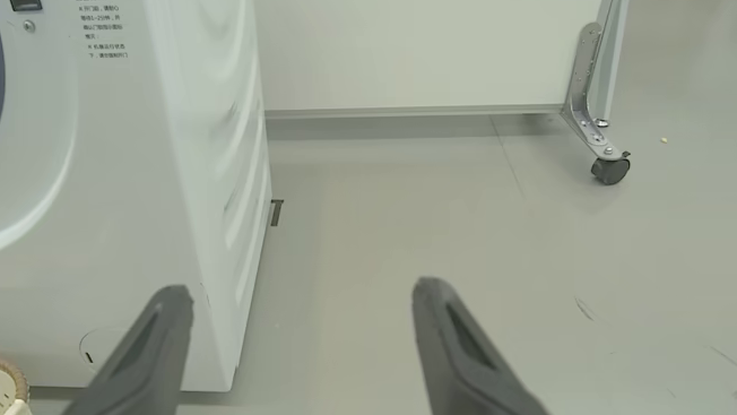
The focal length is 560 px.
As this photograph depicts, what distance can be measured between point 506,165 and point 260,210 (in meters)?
0.496

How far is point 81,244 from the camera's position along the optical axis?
1.615 ft

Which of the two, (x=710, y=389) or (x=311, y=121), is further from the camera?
(x=311, y=121)

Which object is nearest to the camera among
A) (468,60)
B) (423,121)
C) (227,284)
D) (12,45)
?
(12,45)

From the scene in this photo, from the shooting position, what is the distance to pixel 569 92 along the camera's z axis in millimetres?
1131

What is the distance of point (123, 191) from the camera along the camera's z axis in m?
0.460

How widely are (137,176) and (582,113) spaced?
3.008 feet

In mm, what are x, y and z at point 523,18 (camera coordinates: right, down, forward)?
(272, -333, 1043)

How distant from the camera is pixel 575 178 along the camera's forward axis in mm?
1066

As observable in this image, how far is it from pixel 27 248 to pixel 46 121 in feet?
0.443

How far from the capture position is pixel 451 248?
0.895 m

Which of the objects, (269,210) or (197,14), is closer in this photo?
(197,14)

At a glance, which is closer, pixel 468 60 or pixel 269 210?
pixel 269 210

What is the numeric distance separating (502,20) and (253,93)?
503 mm

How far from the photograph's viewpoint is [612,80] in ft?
3.742

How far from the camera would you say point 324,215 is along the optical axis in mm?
965

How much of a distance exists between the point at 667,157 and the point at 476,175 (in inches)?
14.45

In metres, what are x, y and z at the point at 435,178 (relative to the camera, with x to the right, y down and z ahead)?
(0.122, -0.053, 1.066)

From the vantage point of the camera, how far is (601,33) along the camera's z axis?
3.531 ft

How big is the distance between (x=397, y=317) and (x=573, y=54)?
0.631 meters

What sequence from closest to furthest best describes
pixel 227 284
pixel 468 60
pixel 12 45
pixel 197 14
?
pixel 12 45
pixel 197 14
pixel 227 284
pixel 468 60

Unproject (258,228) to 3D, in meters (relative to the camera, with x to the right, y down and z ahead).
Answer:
(-0.166, 0.033, 0.834)

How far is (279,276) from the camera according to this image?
0.837 metres
